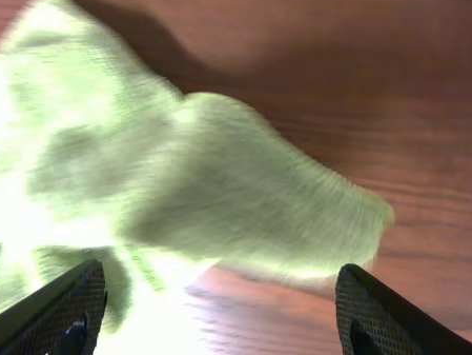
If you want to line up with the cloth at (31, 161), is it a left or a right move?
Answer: Looks like left.
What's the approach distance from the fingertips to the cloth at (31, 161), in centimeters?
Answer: 10.3 centimeters or so.
